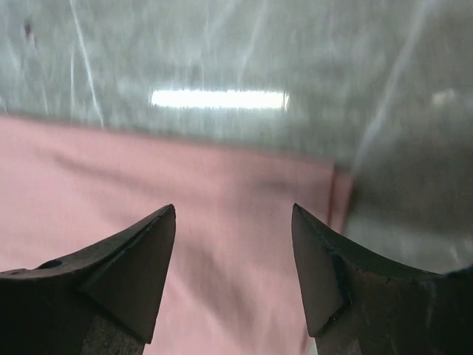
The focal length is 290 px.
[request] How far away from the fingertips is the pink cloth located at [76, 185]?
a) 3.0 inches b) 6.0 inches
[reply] b) 6.0 inches
